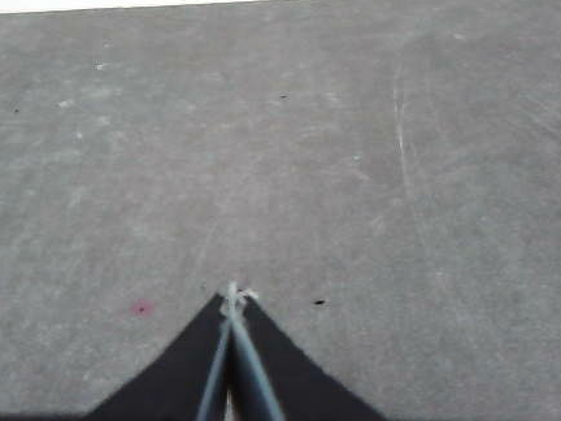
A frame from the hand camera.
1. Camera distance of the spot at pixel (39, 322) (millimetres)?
That's 280 mm.
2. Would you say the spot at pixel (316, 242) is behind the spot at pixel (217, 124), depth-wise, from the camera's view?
No.
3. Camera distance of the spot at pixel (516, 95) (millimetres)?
The camera is 478 mm from the spot at pixel (516, 95).
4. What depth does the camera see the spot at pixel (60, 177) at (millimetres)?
That's 386 mm.
